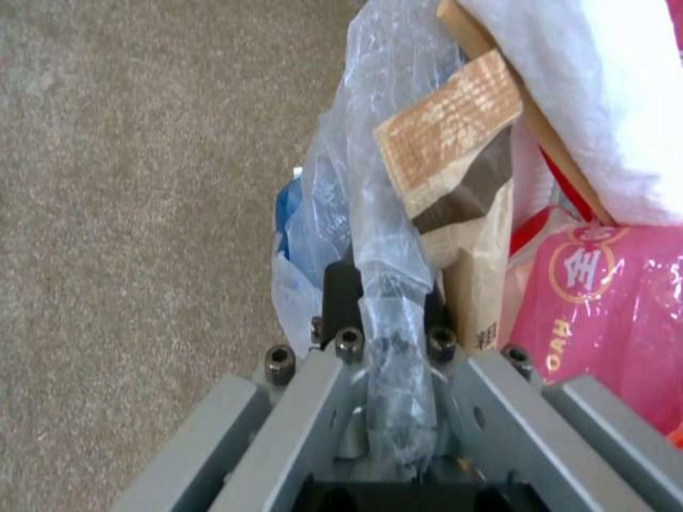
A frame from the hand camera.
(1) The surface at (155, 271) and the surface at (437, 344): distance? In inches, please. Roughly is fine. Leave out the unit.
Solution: 12
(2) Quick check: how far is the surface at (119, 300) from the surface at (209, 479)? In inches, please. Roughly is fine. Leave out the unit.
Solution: 11
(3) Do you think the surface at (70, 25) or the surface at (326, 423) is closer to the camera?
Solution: surface at (326, 423)
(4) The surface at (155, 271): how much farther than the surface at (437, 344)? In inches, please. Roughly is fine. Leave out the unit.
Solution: 8
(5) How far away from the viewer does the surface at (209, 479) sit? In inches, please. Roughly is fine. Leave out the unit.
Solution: 3
